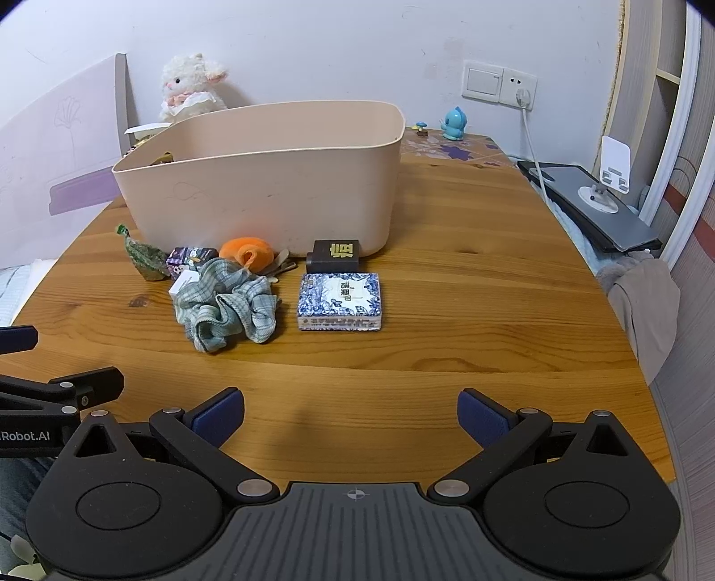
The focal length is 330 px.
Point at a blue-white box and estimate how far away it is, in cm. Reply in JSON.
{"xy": [346, 301], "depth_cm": 24.9}
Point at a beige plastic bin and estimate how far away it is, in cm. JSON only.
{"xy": [296, 174], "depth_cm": 23.7}
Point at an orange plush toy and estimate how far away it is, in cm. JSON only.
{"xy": [251, 253], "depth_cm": 25.7}
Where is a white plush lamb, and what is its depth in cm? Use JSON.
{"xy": [190, 79], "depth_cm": 47.1}
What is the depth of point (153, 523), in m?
0.04
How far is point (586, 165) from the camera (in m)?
0.65
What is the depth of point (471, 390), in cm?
12.5
